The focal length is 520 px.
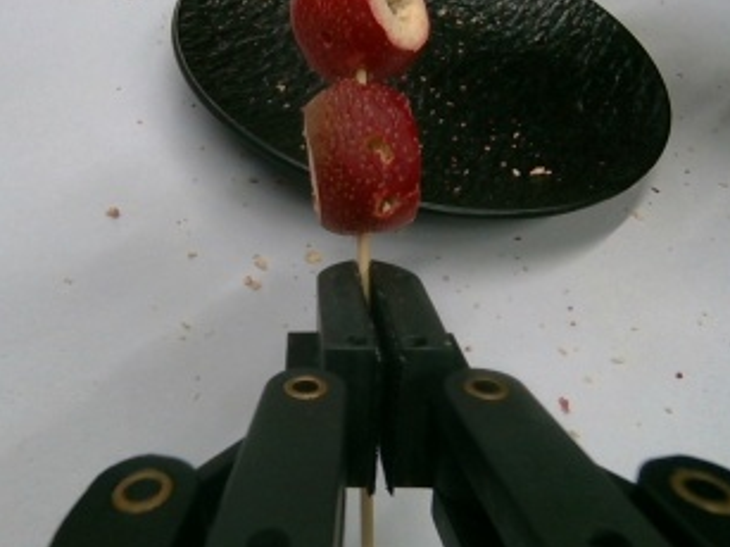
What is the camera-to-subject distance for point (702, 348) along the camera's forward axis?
17.9cm

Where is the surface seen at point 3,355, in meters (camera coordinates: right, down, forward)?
(-0.098, 0.022, 0.129)

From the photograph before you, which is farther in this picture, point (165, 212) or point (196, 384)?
point (165, 212)

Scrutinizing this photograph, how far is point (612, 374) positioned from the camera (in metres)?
0.165

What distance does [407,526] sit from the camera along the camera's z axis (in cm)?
12.0

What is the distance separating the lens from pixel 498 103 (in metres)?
0.225

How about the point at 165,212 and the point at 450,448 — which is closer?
the point at 450,448

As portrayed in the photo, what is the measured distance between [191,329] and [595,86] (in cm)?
20.2

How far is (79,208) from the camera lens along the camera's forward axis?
16.2 cm

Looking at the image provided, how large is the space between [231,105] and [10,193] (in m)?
0.080

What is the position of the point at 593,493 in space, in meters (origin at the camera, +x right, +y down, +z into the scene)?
(0.023, 0.022, 0.055)

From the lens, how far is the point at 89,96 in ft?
0.638

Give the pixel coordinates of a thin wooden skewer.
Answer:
[362, 246]

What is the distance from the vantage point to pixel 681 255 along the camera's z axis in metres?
0.204

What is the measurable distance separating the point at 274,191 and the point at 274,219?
13mm

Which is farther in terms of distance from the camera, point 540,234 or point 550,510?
point 540,234

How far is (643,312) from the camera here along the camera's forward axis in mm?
183

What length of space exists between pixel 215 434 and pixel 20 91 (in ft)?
0.529
